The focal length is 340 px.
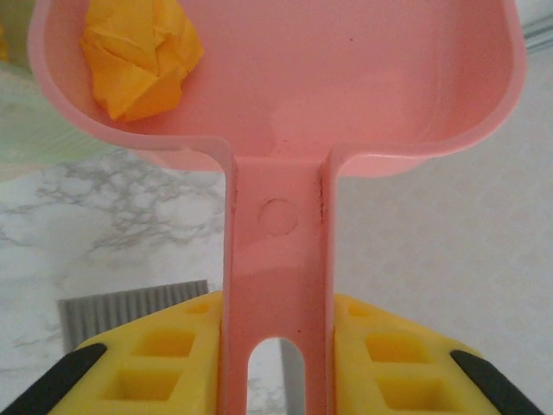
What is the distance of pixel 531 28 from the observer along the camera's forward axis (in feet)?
1.649

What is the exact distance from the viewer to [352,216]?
0.703 metres

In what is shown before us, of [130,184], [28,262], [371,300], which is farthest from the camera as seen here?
[371,300]

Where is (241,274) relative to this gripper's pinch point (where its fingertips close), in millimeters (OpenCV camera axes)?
(-9, -13, -14)

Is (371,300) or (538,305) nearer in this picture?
(538,305)

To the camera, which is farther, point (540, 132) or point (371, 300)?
point (371, 300)

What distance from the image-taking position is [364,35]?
12.4 cm

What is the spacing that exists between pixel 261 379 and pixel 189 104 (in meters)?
0.634

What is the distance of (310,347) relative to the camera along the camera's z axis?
0.259ft

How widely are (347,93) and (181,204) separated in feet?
1.548

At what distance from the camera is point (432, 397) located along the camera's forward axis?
62 mm

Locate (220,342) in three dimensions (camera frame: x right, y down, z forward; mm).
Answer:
(-12, 30, 74)

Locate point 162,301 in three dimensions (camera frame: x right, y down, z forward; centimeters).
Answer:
(-11.8, 10.0, 35.5)

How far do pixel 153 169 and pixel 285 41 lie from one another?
0.443 m

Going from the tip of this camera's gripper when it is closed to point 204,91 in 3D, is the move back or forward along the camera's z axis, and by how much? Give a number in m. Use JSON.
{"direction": "forward", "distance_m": 0.024}

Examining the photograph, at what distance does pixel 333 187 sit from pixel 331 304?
0.027m

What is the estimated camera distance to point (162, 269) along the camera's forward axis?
0.507 meters

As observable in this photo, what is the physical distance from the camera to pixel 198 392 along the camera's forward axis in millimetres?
56

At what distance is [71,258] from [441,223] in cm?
57.8

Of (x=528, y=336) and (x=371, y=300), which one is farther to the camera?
(x=371, y=300)

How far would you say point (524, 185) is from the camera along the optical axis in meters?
0.531

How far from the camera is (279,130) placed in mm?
117

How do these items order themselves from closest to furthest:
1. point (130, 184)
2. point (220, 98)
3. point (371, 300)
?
1. point (220, 98)
2. point (130, 184)
3. point (371, 300)

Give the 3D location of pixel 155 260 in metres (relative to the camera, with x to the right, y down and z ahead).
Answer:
(-0.178, 0.081, 0.498)

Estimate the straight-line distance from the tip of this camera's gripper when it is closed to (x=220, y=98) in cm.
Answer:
7.4

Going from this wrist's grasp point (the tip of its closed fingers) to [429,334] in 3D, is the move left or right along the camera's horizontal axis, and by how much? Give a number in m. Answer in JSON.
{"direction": "right", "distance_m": 0.032}

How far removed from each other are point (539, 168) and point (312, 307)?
0.603 m
